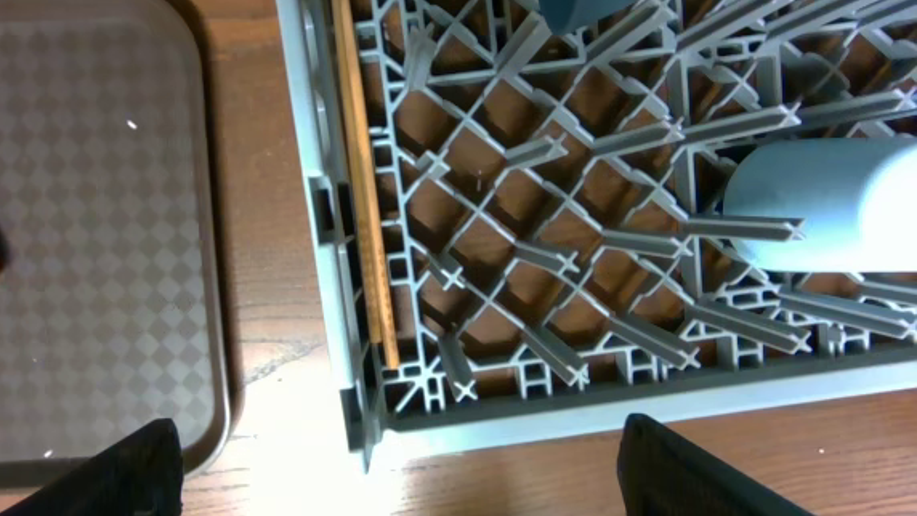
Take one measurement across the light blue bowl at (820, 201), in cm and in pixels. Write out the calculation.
Real size ≈ 6.6 cm
Edges: (819, 140), (819, 271)
Apparent size = 271 − 140 = 131 px
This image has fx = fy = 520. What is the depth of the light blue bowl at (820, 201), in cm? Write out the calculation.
Depth = focal length × real size / apparent size = 520 × 6.6 / 131 = 26.2 cm
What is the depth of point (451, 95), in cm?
30.8
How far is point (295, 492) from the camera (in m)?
0.346
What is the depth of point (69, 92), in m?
0.308
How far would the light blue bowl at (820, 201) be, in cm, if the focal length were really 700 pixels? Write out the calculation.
Depth = focal length × real size / apparent size = 700 × 6.6 / 131 = 35.3 cm
